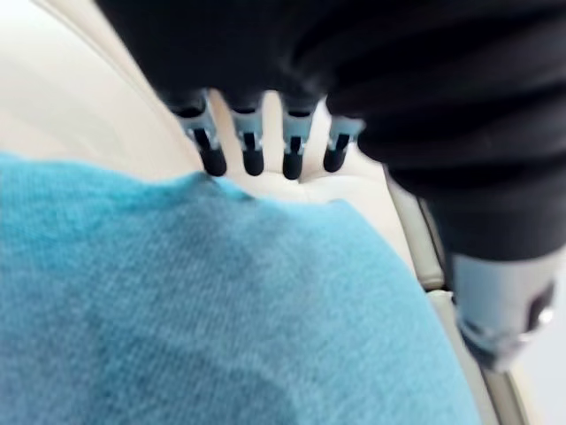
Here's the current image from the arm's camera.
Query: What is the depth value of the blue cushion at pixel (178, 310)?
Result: Approximately 5.8 cm
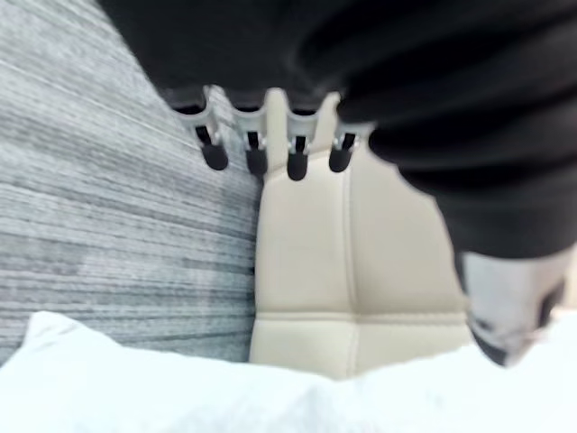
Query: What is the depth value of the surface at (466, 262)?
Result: Approximately 10.1 cm
